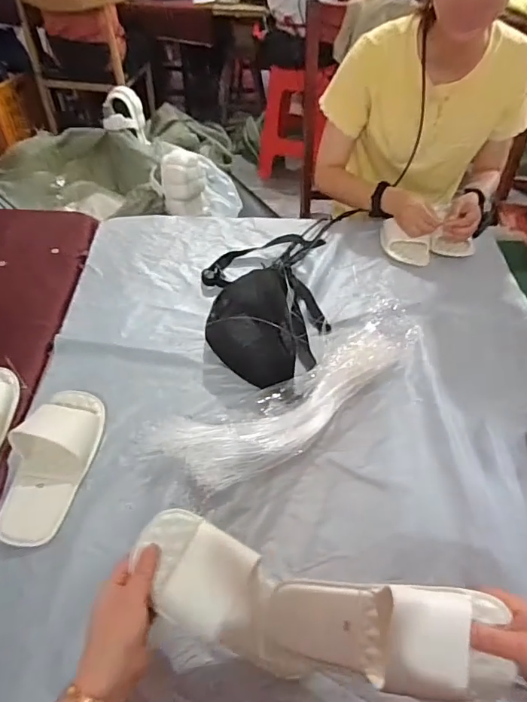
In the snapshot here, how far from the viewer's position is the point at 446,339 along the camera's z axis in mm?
821

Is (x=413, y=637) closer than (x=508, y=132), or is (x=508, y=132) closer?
(x=413, y=637)

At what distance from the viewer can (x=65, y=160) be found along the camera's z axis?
4.878ft

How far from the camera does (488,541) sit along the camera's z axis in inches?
22.04

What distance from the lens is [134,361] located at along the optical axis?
2.620 feet

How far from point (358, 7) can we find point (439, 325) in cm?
96.1

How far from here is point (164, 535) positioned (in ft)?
1.52

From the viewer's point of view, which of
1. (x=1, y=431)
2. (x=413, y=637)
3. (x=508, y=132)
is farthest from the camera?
(x=508, y=132)

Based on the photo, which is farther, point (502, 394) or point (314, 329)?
point (314, 329)

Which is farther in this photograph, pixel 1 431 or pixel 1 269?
pixel 1 269

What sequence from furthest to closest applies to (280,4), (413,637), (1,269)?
(280,4)
(1,269)
(413,637)

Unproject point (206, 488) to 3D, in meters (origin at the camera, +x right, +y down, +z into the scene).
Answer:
(-0.074, 0.184, 0.600)

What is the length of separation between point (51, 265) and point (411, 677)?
3.051ft

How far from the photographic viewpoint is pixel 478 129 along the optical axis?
106.7 cm

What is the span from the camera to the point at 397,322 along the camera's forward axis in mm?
851

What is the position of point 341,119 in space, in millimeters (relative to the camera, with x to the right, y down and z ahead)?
(176, -502, 1091)

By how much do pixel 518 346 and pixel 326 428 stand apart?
0.40 m

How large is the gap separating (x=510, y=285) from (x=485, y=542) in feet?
1.88

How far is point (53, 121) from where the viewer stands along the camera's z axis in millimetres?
2500

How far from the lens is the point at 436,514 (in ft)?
1.92

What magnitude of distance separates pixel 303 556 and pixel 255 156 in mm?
2572

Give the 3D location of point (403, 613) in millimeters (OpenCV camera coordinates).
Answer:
(128, 241, 393)

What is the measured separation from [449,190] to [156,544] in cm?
107.3
